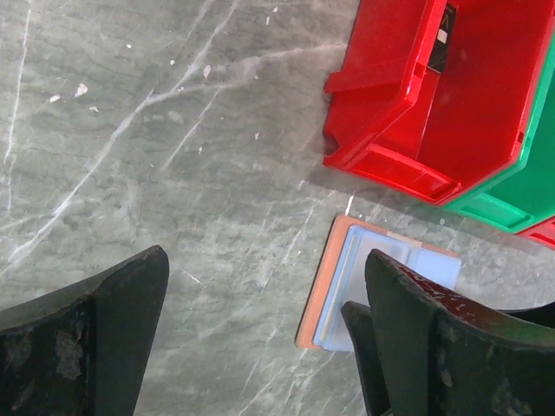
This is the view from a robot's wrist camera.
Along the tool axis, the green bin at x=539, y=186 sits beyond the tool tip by 15.4 cm.
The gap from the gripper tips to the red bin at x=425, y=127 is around 22.6 cm.
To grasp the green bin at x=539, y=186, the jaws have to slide right.
